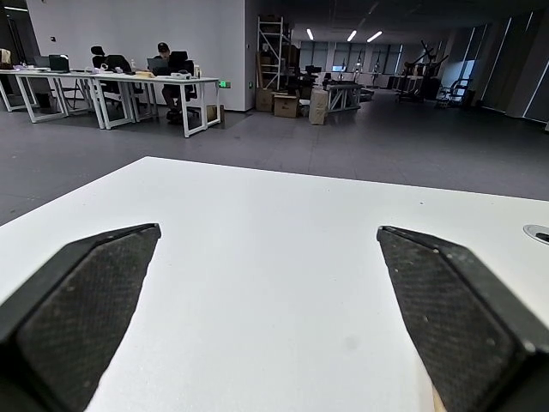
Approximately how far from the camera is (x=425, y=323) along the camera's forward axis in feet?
0.234

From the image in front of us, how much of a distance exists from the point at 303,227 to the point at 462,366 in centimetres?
31.1

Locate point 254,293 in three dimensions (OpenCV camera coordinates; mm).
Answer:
(-20, 75, 261)

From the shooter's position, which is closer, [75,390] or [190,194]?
[75,390]

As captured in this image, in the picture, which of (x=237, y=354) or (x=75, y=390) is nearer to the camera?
(x=75, y=390)

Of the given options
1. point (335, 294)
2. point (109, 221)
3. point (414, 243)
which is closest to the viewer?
point (414, 243)

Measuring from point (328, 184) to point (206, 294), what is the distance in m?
0.320

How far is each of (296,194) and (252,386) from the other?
12.45 inches

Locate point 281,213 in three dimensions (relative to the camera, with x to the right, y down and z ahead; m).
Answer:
(0.012, -0.009, 0.401)

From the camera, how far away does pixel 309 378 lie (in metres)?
0.195

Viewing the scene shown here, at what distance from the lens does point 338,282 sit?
27.6cm

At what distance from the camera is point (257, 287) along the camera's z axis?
269 mm

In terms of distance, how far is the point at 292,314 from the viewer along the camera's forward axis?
0.242 metres

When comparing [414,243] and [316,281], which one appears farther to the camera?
[316,281]

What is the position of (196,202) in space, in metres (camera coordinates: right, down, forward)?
(-0.126, -0.027, 0.424)

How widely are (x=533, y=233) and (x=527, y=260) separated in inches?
3.18

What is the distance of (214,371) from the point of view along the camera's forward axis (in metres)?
0.197

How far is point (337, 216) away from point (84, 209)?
0.381 meters

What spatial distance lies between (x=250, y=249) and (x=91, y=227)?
222 millimetres

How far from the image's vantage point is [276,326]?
0.230 metres

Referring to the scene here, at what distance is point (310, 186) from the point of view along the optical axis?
478mm

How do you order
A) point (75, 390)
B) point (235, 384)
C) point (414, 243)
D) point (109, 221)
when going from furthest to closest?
1. point (109, 221)
2. point (235, 384)
3. point (414, 243)
4. point (75, 390)

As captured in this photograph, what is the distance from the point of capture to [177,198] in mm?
434
